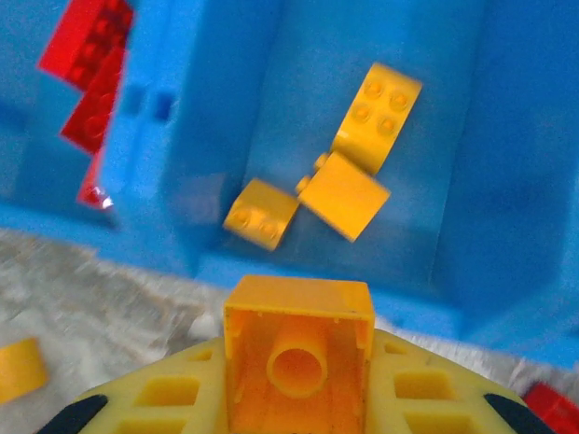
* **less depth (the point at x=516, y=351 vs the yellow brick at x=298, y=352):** yellow brick at x=298, y=352
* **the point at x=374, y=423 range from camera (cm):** 6.0
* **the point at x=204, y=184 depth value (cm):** 16.4
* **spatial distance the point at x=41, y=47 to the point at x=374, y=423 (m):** 0.297
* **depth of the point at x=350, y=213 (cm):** 19.3
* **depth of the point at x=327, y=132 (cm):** 22.9
